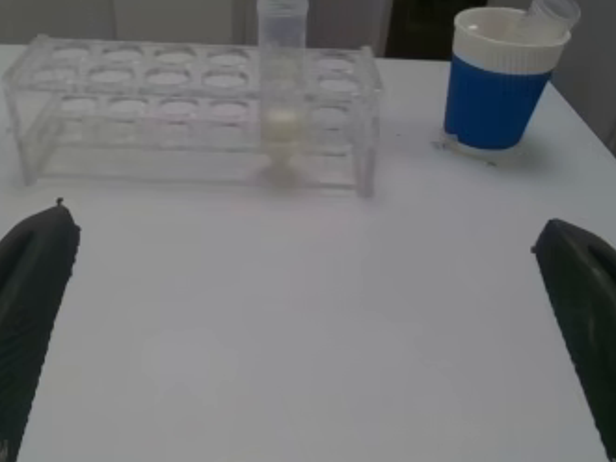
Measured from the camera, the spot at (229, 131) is 39.9 centimetres away.
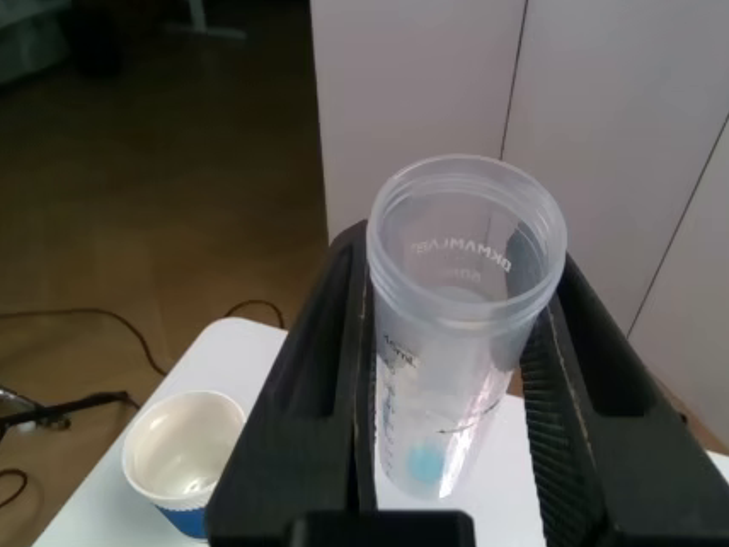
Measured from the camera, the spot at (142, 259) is 181.6 centimetres away.
